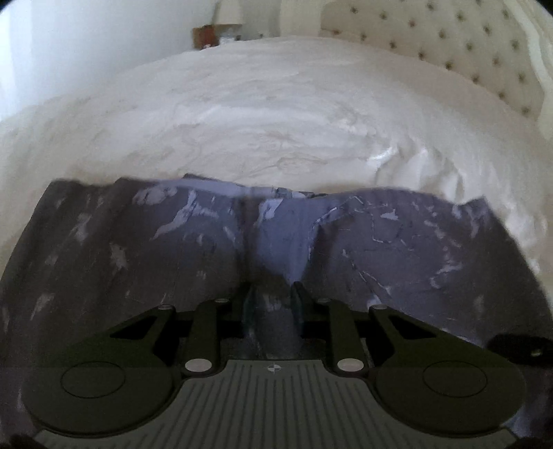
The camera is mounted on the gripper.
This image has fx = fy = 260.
Input: In this picture, how far from the camera is the dark purple garment located at (x=397, y=241)?
Output: 15.4 cm
Input: Range to the white embroidered bedspread located at (x=276, y=114)?
Output: 35.0 cm
Input: From where this photo was taken, how far away is the point at (x=110, y=232)?
Output: 13.9 cm
Input: So how far away from us is the lamp located at (x=221, y=27) in this picture?
Output: 116.3 cm
